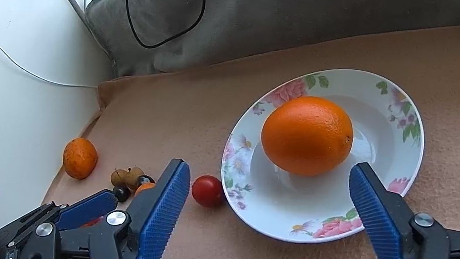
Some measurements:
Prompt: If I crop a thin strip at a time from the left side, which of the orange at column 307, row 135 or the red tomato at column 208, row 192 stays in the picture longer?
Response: the orange

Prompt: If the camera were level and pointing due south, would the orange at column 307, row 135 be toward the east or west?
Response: west

